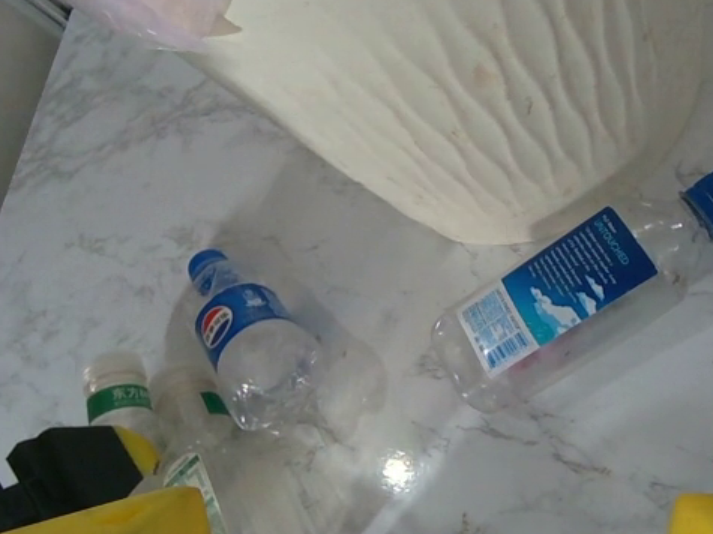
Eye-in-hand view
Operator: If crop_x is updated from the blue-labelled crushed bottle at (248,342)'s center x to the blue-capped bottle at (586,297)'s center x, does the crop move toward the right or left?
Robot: right
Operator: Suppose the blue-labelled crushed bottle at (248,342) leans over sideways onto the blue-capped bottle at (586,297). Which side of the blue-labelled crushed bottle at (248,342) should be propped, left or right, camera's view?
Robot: right
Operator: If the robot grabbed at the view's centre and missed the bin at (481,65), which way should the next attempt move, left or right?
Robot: right
